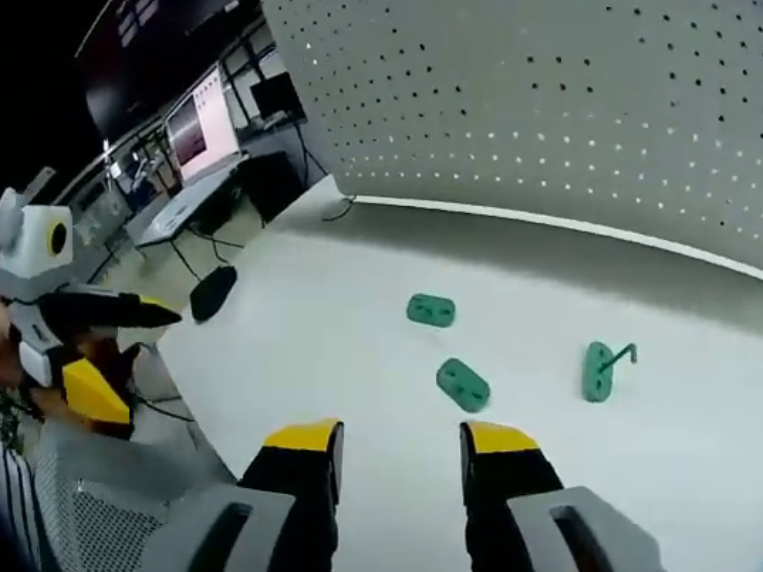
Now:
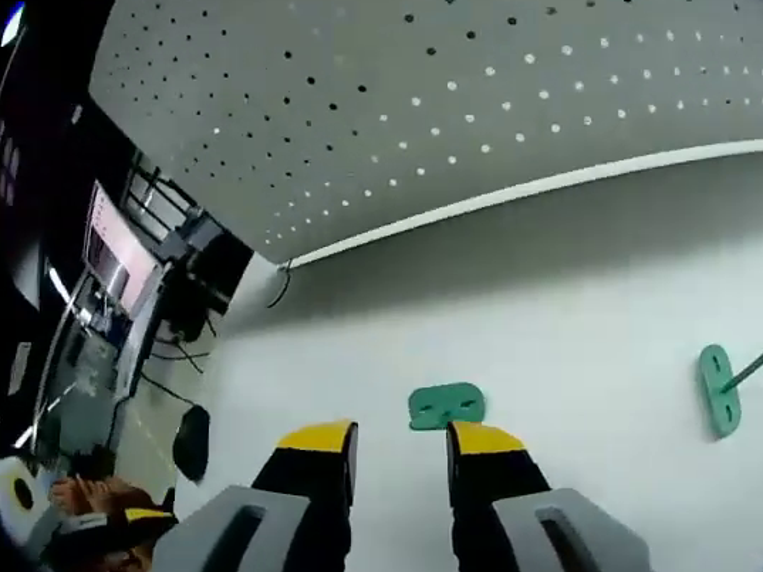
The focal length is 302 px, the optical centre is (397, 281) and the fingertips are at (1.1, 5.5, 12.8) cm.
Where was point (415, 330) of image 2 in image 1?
[430, 266]
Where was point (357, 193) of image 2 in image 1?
[429, 172]
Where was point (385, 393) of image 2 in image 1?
[393, 295]
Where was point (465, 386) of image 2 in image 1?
[447, 301]
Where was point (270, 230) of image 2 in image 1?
[354, 167]
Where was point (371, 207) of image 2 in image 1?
[434, 186]
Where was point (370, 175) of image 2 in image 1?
[443, 164]
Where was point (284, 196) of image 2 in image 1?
[379, 151]
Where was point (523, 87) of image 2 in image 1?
[577, 157]
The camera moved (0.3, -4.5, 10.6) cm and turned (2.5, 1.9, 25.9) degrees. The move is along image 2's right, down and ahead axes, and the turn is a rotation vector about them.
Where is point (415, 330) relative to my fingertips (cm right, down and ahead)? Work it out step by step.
In image 1: (430, 266)
Lens distortion: small
Without the rotation = (430, 266) rotated by (-2.5, -1.9, -25.9) degrees = (413, 268)
Shift in y = 268 - 330 = -62 px
Pixels from centre = 268 - 281 = -13 px
Depth = (focal length * move down - pixels from centre * move ahead) / shift = (302 * (-4.5) - (-13) * 10.6) / (-62) = (-1359 - (-137.8)) / (-62) = -1221.2 / (-62) = 19.7 cm
Right of the camera = (x - centre x) * depth / focal length = (415 - 397) * 19.7 / 302 = 1.2 cm
Down from the camera = (y - centre y) * depth / focal length = (330 - 281) * 19.7 / 302 = 3.2 cm
Offset = (right, down, depth) - fingertips = (1.2, 3.2, 19.7) - (1.1, 5.5, 12.8) = (0.1, -2.3, 6.9) cm
Between the fingers? no
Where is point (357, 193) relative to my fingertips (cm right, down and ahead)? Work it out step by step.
In image 1: (429, 172)
Lens distortion: too large to triangulate
Estimated depth: about 24.5 cm
Right of the camera: about -3.4 cm
Down from the camera: about -7.5 cm
Offset = (right, down, depth) - fingertips = (-3.4, -7.5, 24.5) - (1.1, 5.5, 12.8) = (-4.5, -13.0, 11.7) cm
Between the fingers? no
